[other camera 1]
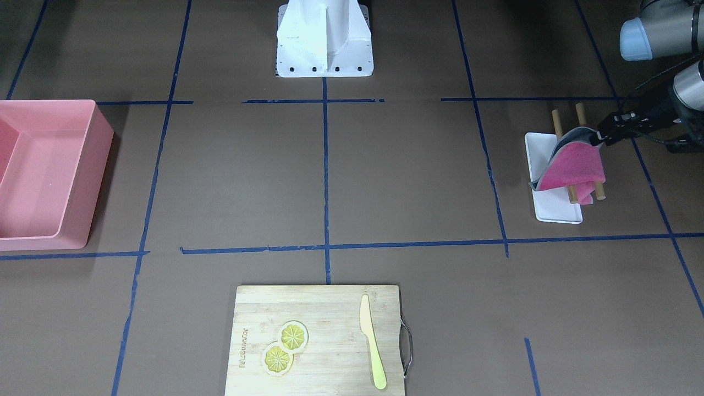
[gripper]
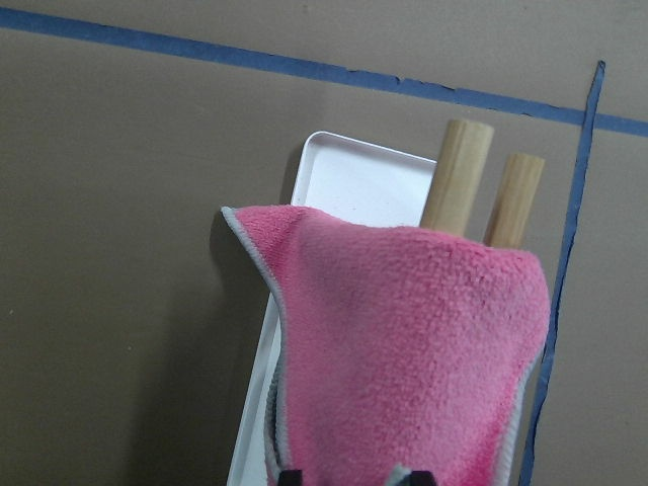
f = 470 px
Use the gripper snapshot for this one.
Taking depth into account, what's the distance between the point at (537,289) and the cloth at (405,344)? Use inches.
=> around 1.8 in
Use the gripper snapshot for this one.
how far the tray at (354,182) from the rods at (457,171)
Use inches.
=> around 5.4 in
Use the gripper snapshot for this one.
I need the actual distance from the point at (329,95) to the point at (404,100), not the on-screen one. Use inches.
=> around 1.8 in
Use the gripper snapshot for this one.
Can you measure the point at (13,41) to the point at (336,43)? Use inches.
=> around 6.8 in
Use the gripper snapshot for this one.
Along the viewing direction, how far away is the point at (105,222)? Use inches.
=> around 10.4 in
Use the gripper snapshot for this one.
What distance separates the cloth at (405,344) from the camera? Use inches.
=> around 6.1 in
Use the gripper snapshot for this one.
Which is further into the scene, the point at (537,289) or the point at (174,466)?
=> the point at (174,466)
